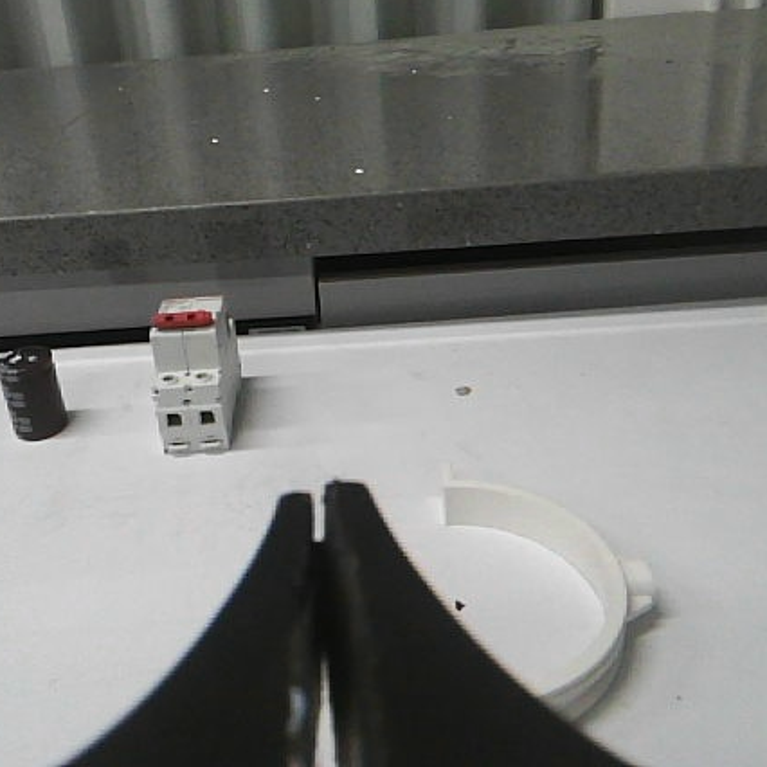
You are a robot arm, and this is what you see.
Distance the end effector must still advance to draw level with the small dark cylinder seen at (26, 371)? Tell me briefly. 34.2cm forward.
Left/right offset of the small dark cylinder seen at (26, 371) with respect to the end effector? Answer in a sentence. My estimate is 16.2cm to the left.
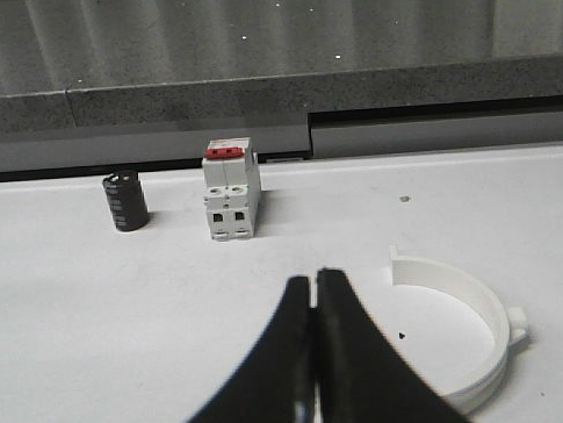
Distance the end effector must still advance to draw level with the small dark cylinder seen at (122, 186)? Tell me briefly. 34.4cm forward.
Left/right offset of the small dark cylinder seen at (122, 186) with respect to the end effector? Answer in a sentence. My estimate is 16.4cm to the left.
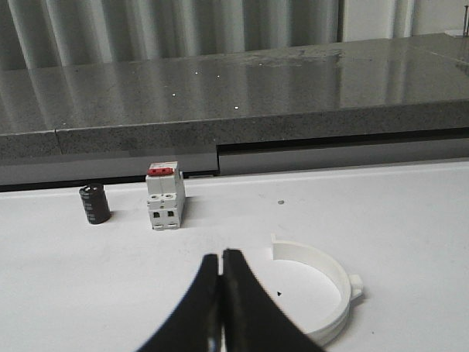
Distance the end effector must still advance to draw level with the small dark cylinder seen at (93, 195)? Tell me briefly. 34.3cm forward.
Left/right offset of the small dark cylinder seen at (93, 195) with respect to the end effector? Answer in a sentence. My estimate is 16.4cm to the left.
